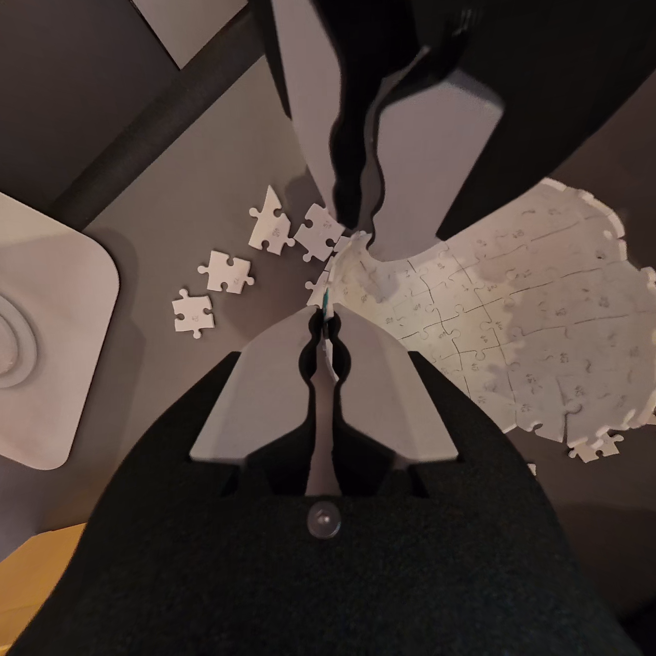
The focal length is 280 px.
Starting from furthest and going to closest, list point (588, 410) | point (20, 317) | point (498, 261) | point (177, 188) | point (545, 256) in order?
1. point (20, 317)
2. point (177, 188)
3. point (498, 261)
4. point (545, 256)
5. point (588, 410)

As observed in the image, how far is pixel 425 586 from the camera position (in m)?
0.041

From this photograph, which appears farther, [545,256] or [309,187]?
[309,187]

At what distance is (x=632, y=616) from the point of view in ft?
0.897

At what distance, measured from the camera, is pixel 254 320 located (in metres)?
0.209

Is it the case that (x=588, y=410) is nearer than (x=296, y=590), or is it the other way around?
(x=296, y=590)

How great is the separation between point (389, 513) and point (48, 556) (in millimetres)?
361

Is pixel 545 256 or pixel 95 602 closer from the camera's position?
pixel 95 602

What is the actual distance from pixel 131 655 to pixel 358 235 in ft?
0.461

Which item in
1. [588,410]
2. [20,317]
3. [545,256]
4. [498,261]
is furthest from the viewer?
[20,317]

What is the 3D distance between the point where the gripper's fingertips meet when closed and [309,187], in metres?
0.093

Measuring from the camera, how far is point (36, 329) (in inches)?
8.49

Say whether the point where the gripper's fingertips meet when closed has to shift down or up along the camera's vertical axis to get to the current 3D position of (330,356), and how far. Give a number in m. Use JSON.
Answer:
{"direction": "down", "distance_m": 0.023}

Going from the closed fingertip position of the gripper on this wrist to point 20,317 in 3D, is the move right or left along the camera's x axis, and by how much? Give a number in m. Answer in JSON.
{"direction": "left", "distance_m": 0.233}

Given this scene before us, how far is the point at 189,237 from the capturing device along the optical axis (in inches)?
7.67

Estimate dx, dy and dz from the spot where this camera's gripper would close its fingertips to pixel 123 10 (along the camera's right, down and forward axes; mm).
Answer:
(-118, -175, 17)

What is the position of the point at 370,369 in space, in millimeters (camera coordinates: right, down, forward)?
(14, 13, 88)

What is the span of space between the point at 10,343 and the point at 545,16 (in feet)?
1.080

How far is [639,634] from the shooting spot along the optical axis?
264mm

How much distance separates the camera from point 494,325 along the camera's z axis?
17.8 cm

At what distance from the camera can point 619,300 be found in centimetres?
11.5

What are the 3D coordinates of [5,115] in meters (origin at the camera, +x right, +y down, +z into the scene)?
(-0.209, -0.137, 0.178)

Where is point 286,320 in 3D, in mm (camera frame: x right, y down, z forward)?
(-17, -3, 112)

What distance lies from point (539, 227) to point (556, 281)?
0.102ft

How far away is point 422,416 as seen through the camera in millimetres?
72

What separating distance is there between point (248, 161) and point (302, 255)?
68 mm

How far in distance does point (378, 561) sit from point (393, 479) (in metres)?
0.016
